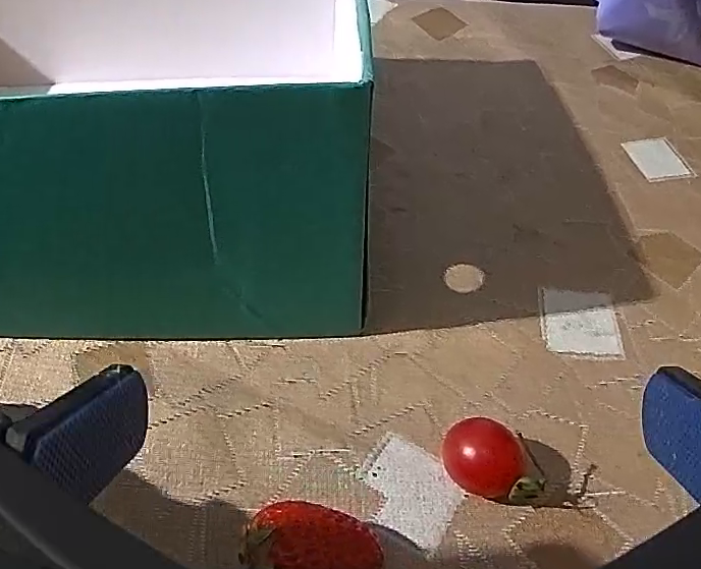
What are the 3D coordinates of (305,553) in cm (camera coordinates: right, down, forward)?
(-1.3, 7.5, 20.4)

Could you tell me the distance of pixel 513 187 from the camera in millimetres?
370

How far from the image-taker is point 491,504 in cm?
24.6

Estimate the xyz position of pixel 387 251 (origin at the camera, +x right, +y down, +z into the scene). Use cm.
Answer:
(1.6, -1.4, 33.4)

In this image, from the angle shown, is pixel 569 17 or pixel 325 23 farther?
pixel 569 17

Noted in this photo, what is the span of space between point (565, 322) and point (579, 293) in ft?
0.063

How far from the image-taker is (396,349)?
0.295 m

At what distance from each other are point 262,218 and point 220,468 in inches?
3.42

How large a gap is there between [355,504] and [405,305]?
95 millimetres

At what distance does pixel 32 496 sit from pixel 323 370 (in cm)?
21.4

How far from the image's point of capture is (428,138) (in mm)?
399

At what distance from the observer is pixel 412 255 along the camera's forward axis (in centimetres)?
33.3

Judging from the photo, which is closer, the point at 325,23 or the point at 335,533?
the point at 335,533

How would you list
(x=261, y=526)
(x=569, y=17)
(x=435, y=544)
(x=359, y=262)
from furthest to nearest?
(x=569, y=17), (x=359, y=262), (x=435, y=544), (x=261, y=526)

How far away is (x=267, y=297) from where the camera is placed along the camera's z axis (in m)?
0.280

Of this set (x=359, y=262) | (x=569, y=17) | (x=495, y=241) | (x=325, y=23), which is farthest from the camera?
(x=569, y=17)

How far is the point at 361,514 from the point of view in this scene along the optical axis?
0.797 ft

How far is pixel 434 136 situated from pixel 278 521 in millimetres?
250

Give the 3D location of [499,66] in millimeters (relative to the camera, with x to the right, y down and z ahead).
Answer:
(94, -137, 460)

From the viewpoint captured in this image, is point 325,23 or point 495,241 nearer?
point 495,241

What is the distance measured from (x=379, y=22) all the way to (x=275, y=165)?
300 mm

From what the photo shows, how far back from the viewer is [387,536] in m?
0.237

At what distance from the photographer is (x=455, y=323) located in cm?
30.5
